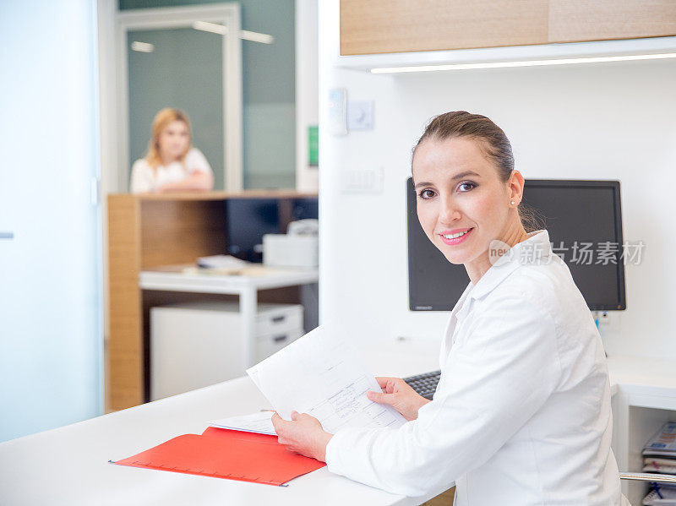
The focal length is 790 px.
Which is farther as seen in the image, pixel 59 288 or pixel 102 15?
pixel 102 15

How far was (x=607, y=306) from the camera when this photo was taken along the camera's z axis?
2.26 metres

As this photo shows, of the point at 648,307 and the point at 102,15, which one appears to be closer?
the point at 648,307

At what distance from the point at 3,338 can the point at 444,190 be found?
2361 mm

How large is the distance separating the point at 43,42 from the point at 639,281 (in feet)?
7.74

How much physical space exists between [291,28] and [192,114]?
3.72ft

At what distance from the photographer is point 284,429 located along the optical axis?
4.50 feet

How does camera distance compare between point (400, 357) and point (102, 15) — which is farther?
point (102, 15)

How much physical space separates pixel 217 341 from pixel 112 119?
3.52m

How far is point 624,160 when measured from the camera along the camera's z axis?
94.3 inches

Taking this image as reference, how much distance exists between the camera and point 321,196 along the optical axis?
9.07 feet

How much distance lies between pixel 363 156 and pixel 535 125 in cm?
58

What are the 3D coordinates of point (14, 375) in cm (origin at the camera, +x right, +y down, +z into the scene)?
(-128, 49, 312)

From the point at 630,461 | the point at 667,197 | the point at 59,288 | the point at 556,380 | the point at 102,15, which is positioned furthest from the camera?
the point at 102,15

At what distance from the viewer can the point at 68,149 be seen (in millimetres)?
3109

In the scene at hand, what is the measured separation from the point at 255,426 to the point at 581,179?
133 centimetres

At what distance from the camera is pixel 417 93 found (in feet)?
8.61

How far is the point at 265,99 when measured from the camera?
6504 millimetres

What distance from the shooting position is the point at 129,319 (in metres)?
4.25

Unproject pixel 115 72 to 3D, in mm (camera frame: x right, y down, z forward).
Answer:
(-1942, -1577, 6848)

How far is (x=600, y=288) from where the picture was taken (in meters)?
2.26

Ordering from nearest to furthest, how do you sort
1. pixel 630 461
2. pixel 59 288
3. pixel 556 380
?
pixel 556 380 < pixel 630 461 < pixel 59 288

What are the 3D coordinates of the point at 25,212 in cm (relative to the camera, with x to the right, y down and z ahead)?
(-122, -16, 307)
